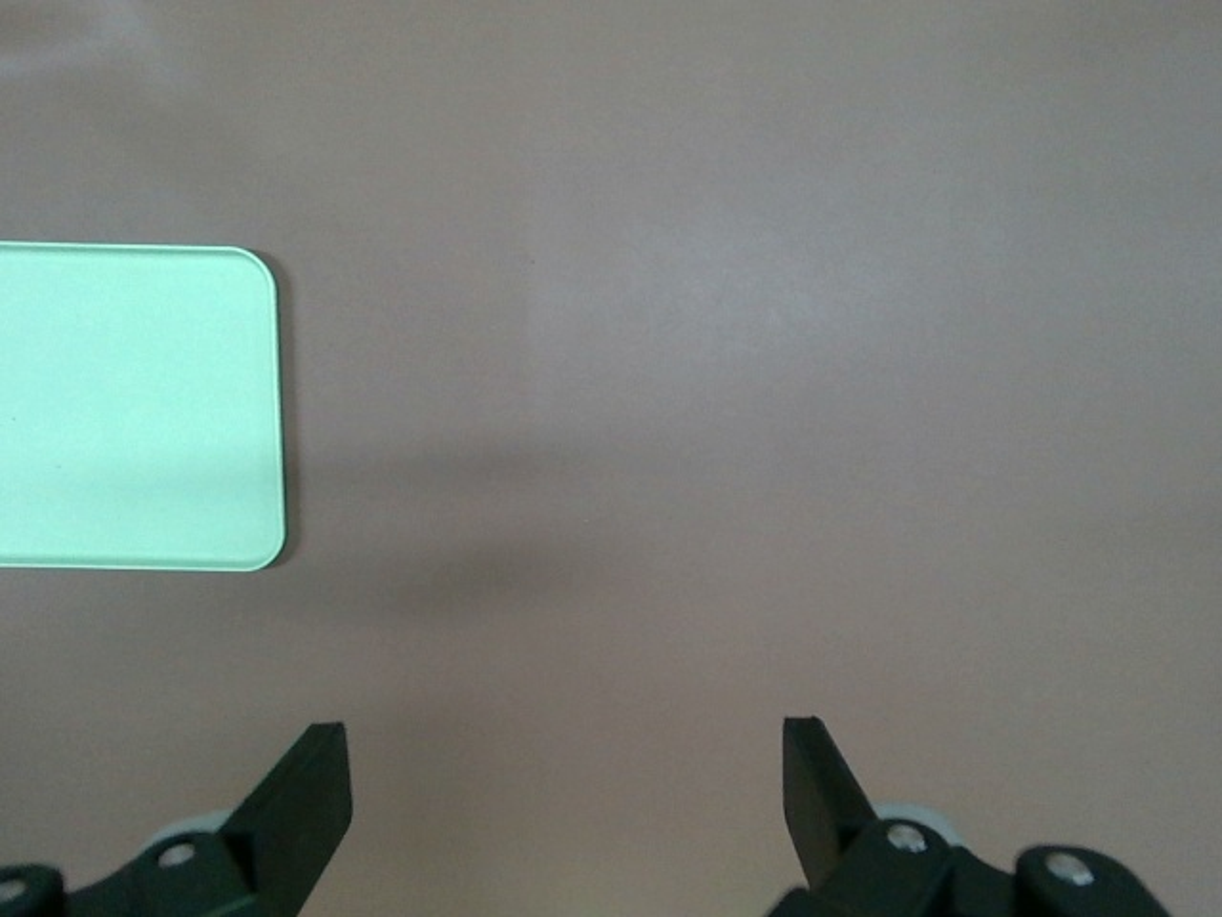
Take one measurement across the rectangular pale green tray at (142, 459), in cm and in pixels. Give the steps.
Physical size ≈ 26.5 cm
Opposite edges: (142, 247), (142, 566)
Size in the image = 566 − 247 = 319 px
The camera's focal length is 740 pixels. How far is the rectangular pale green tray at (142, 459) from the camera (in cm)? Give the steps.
Depth = focal length × physical size ÷ size in the image = 740 × 26.5 ÷ 319 = 61.5 cm
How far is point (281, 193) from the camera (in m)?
0.586
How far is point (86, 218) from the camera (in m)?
0.589
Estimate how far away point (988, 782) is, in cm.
65.1
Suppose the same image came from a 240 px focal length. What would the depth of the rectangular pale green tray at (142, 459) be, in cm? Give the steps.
Depth = focal length × physical size ÷ size in the image = 240 × 26.5 ÷ 319 = 19.9 cm
